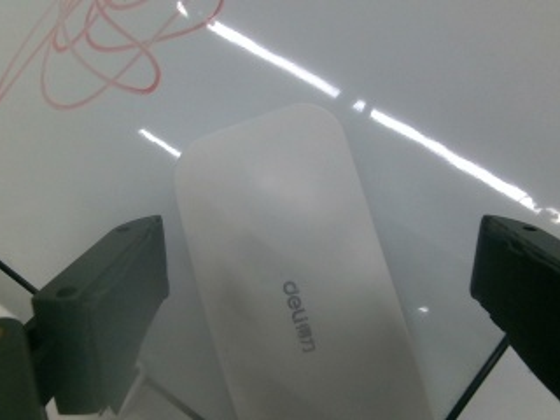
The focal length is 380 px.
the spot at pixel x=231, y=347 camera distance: 14.7 centimetres
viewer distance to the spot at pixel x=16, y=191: 16.8 centimetres
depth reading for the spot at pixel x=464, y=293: 13.4 centimetres
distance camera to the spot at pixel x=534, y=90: 13.6 centimetres
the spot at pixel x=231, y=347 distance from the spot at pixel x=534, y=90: 14.8 centimetres
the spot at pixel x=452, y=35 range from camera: 14.3 centimetres
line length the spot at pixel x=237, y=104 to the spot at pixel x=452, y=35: 8.7 centimetres
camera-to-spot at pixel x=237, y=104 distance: 15.3 centimetres
